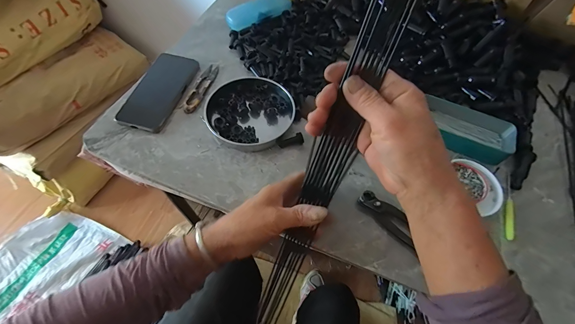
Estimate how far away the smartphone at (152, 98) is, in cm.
47.2
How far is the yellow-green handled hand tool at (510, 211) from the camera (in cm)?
40.2
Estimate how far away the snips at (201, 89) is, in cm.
48.3
